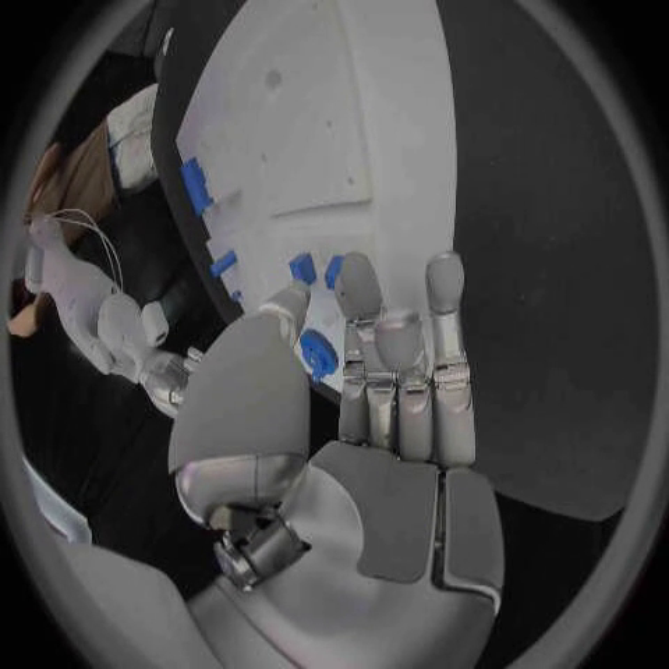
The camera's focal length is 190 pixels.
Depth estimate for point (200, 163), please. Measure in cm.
17.9 centimetres.
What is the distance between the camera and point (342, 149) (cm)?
9.4 centimetres.
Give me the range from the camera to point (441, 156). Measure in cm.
7.5 centimetres.
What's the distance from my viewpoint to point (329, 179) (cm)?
11.0 centimetres.
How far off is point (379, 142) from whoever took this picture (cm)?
8.8 centimetres.
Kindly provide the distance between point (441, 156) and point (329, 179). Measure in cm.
7.0 centimetres.
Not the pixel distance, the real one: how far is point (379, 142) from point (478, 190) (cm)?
6.0 centimetres.
